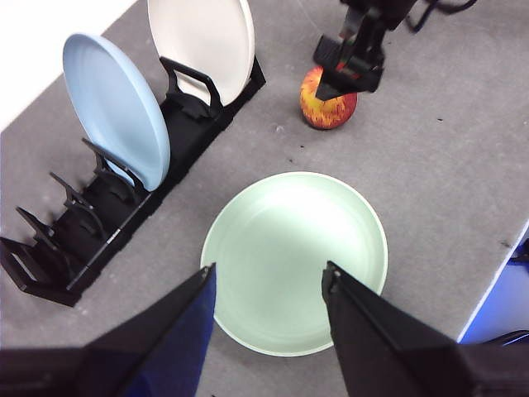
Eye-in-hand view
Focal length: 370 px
(1) Would nudging the apple a little to the right in the camera's view make the gap between the apple and the gripper smaller or larger?
Solution: larger
(2) Judging by the camera image, is 'the gripper is not to the right of the apple' true or false?
Solution: true
